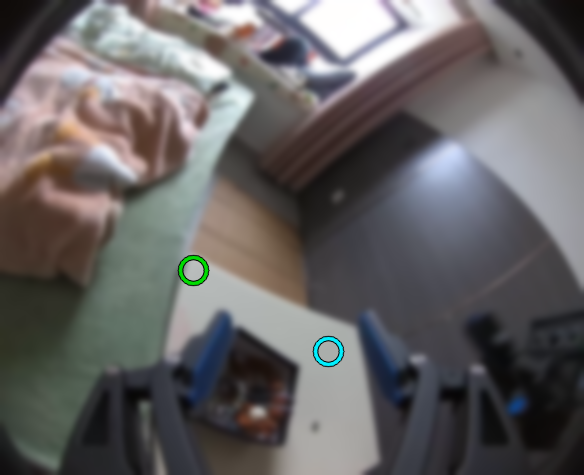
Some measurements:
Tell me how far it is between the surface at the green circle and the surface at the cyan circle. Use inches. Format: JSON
{"value_in": 11.7}
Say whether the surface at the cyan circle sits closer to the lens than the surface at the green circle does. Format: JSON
{"value": false}
